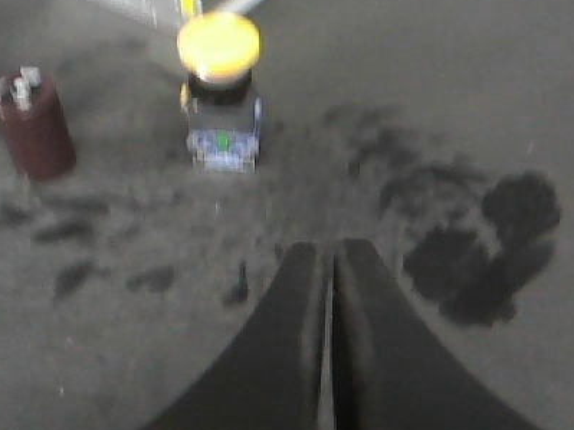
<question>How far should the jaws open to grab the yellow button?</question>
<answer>3.8 cm</answer>
